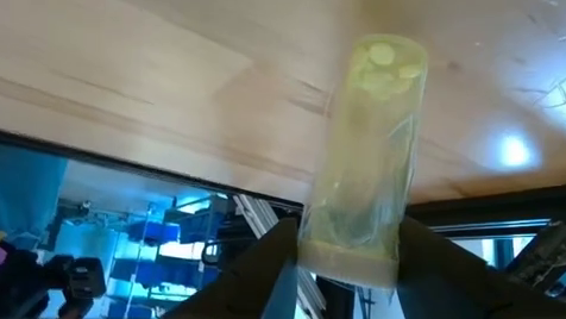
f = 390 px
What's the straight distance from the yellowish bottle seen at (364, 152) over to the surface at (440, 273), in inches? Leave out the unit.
1.5

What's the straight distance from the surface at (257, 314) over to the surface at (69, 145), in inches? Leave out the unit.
10.1

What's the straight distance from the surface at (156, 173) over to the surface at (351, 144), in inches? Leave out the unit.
9.3

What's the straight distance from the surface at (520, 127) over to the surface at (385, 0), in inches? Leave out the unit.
3.9

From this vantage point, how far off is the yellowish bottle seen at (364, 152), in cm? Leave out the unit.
10.3

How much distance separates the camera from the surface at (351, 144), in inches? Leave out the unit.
4.1

